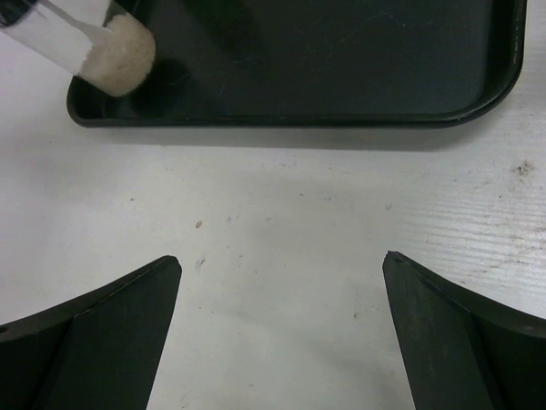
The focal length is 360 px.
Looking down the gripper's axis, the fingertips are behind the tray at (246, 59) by 7 inches.
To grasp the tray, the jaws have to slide left.
